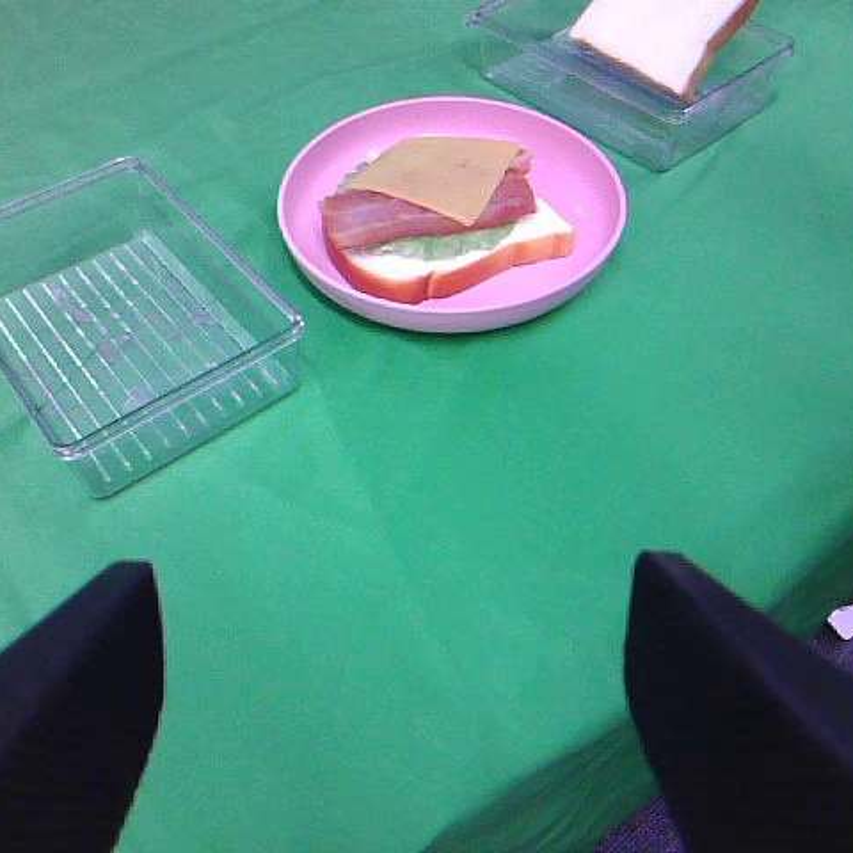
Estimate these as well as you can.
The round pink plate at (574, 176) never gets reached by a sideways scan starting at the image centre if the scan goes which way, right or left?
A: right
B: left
B
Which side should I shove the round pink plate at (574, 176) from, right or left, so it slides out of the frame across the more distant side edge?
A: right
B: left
A
